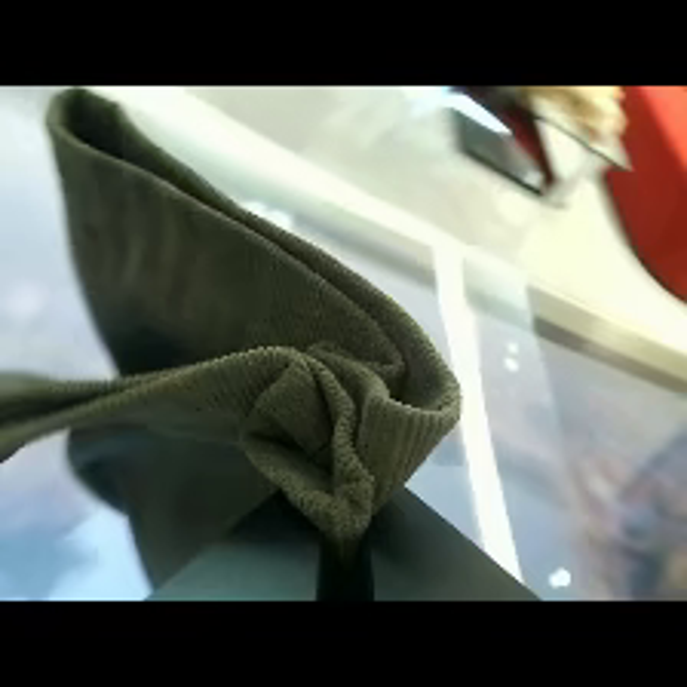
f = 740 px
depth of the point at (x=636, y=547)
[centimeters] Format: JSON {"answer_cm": 76.8}
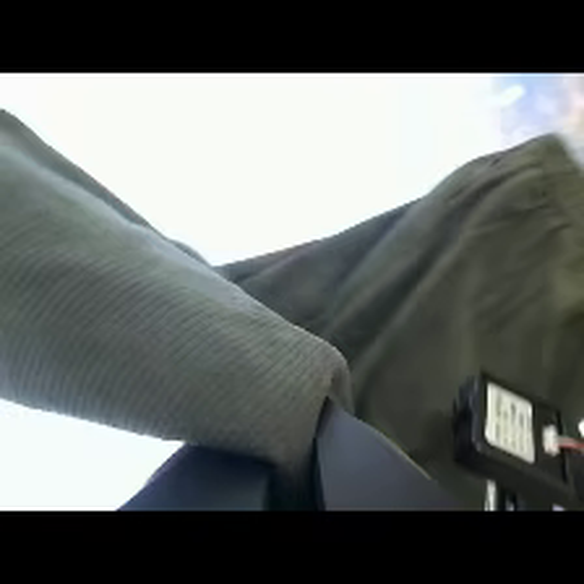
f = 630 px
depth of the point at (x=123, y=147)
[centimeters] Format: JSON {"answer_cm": 48.5}
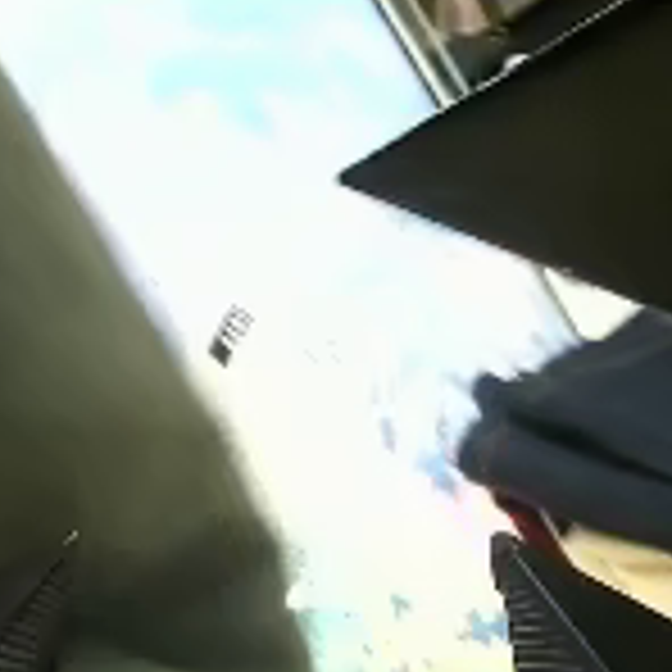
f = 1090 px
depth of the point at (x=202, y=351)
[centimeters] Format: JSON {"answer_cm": 46.6}
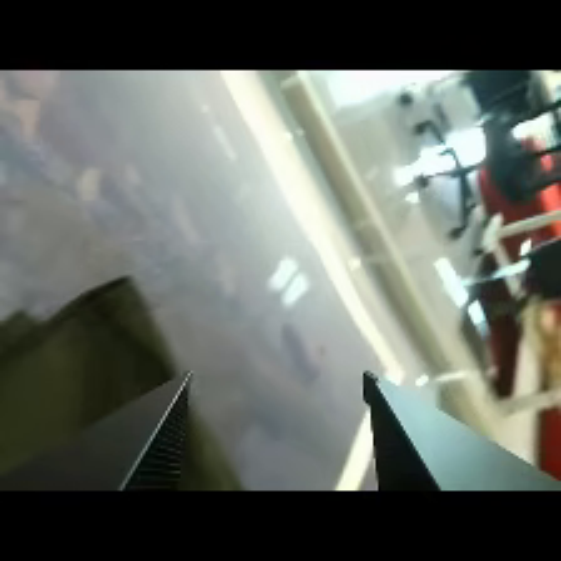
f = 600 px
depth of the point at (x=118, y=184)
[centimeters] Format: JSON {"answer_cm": 51.1}
